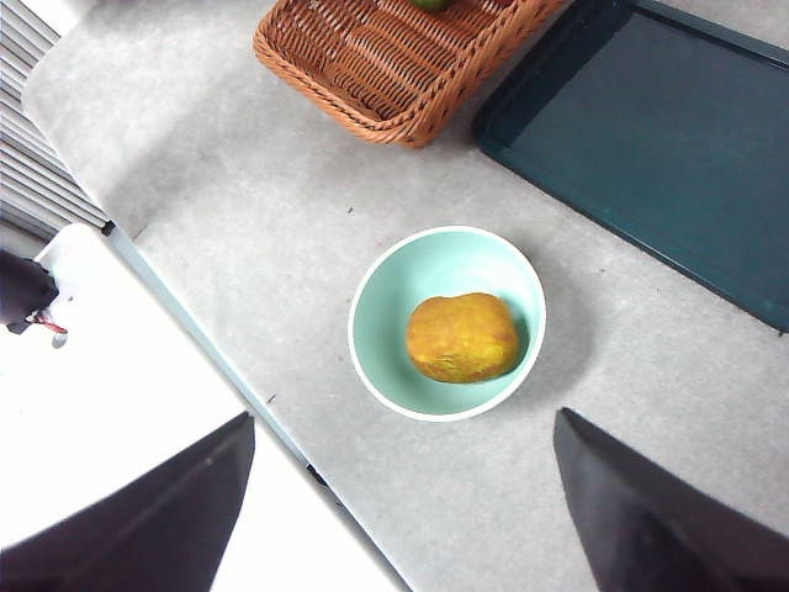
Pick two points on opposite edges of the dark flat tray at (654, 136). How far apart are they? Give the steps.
Real size ≈ 16.6 cm
Edges: (623, 239), (743, 36)
Apparent size = √((743 - 623)² + (239 - 36)²) = 236 px
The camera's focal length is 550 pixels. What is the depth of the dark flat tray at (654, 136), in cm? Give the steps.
Distance from the camera = focal length · real size / apparent size = 550 · 16.6 / 236 = 38.7 cm
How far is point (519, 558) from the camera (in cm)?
32.0
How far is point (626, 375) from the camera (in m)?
0.334
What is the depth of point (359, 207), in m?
0.441
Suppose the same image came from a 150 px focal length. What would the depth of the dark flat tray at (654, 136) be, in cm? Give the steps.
Distance from the camera = focal length · real size / apparent size = 150 · 16.6 / 236 = 10.6 cm
